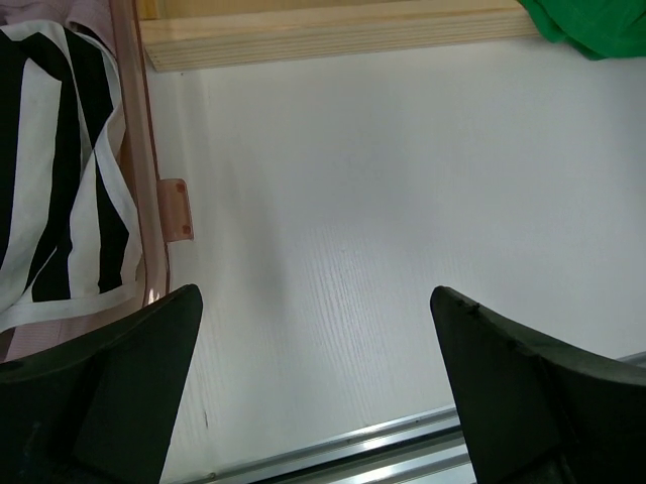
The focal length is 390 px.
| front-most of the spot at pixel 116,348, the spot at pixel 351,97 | The spot at pixel 116,348 |
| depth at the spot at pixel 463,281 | 37.5 cm |
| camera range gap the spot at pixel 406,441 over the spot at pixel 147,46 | 6.9 cm |
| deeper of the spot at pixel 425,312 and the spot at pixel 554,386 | The spot at pixel 425,312 |
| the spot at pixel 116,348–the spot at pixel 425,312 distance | 31.6 cm |
